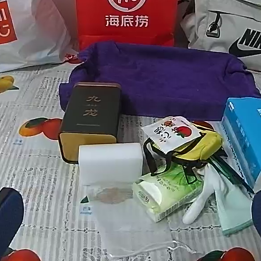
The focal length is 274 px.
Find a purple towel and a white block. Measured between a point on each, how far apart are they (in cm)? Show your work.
Purple towel: at (161, 79), depth ≈ 56.8 cm
White block: at (111, 161), depth ≈ 33.5 cm
Offset across the image ≈ 15.2 cm
Depth offset = 56.8 - 33.5 = 23.3 cm
Total distance = √(offset across the image² + depth offset²) = √(15.2² + 23.3²) = 27.8 cm
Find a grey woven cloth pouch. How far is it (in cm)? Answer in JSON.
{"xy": [250, 34], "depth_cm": 59.3}
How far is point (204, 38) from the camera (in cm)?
62.3
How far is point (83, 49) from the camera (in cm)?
63.8
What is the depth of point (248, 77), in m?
0.54
